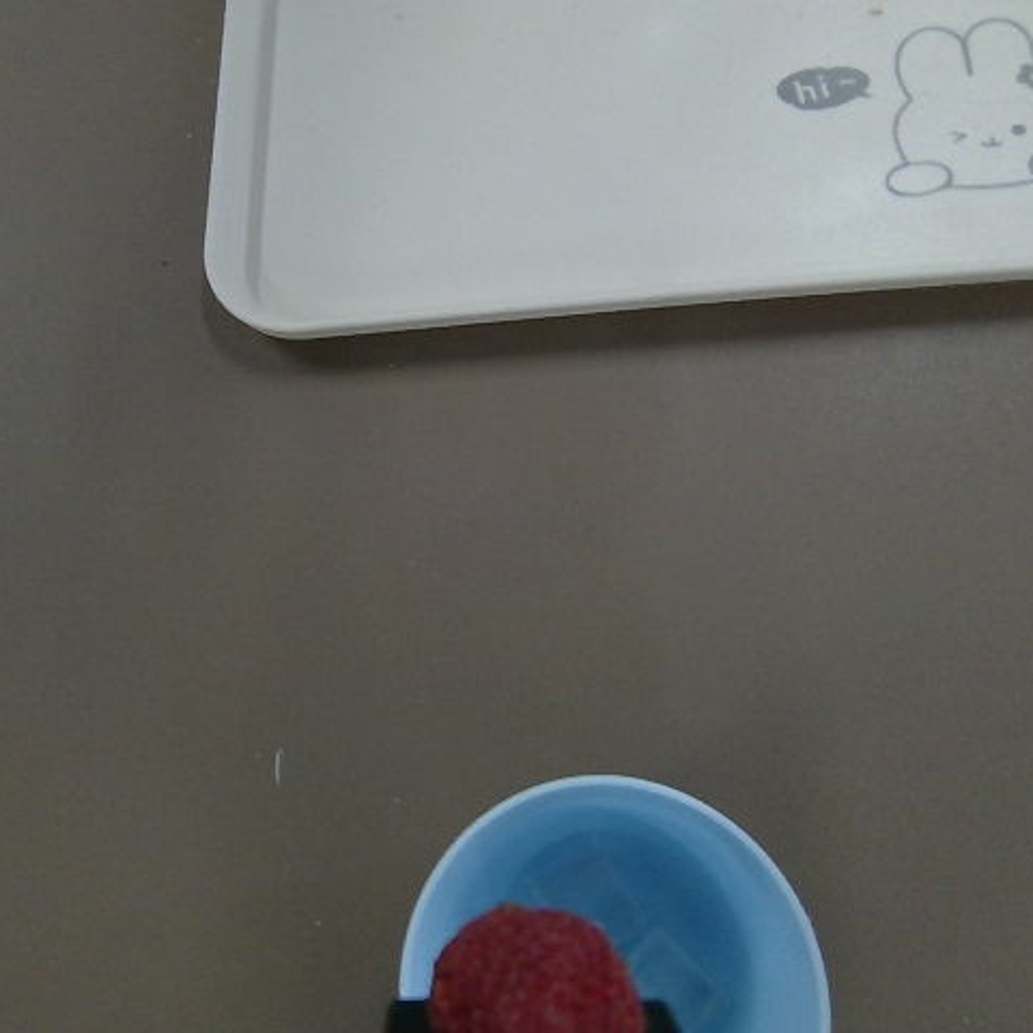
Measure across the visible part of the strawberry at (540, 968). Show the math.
Physical size ≈ 2.6 cm
Opposite edges: (435, 968), (627, 968)
Apparent size = 627 - 435 = 192 px
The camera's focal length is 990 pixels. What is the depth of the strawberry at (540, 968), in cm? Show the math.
Distance from the camera = focal length * physical size / apparent size = 990 * 2.6 / 192 = 13.4 cm
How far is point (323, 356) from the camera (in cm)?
32.6
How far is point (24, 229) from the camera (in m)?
0.36
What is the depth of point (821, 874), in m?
0.26
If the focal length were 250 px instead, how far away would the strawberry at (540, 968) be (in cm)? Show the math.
Distance from the camera = focal length * physical size / apparent size = 250 * 2.6 / 192 = 3.4 cm
